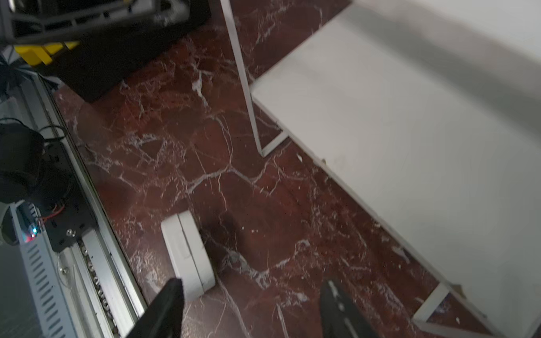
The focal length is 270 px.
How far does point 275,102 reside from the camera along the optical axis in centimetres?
29.0

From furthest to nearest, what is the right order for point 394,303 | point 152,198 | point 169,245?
point 152,198, point 394,303, point 169,245

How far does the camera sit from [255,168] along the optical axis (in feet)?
1.450

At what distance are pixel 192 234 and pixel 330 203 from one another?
0.673ft

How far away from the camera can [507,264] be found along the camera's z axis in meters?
0.221

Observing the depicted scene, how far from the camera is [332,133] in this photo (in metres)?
0.272

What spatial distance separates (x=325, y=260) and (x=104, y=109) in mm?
488

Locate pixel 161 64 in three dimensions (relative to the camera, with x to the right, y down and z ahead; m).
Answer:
(-0.238, -0.212, 0.544)

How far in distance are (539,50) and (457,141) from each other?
0.198 meters

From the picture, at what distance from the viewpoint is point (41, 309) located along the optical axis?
382mm

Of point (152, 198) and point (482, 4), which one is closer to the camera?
point (482, 4)

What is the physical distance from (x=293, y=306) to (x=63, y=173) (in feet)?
1.365

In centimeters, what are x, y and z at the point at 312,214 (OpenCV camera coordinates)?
(6.0, 6.0, 40.9)

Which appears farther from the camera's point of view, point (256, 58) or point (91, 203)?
point (256, 58)

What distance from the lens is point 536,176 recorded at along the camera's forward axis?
243 mm

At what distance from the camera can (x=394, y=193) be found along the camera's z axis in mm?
246

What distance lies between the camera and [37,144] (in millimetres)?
360

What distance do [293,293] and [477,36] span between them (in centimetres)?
34.5

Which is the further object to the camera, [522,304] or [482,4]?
[522,304]

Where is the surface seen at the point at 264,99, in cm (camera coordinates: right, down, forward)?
(-0.8, -7.4, 29.3)

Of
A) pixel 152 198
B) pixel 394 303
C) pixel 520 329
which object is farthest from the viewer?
pixel 152 198

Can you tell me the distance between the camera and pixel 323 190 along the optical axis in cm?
42.1

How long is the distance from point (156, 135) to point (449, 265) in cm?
45.1
